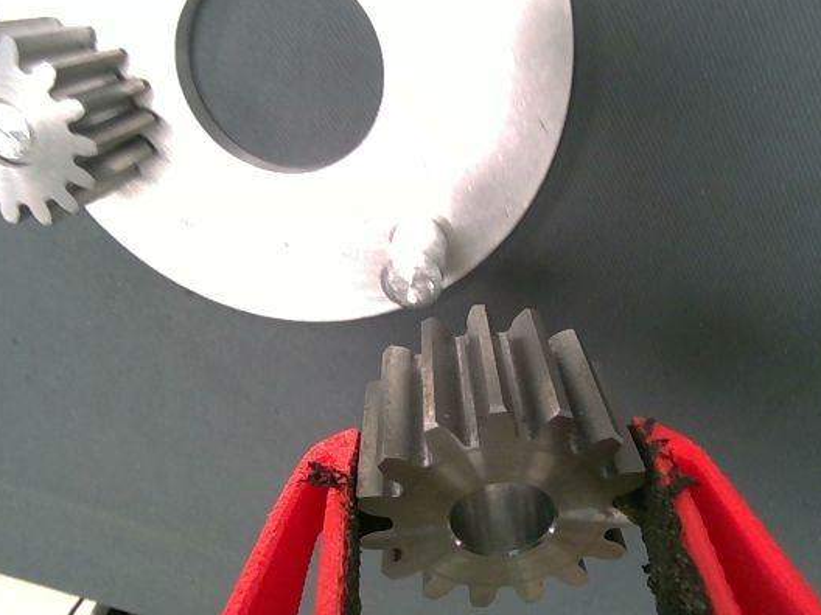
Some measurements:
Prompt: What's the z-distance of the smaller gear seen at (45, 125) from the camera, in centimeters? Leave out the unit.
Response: 12.1

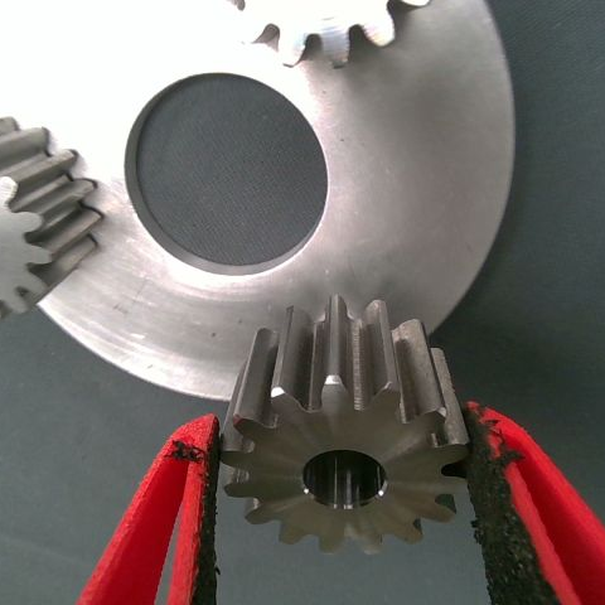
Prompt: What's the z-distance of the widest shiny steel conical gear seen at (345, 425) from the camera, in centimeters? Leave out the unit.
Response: 8.3

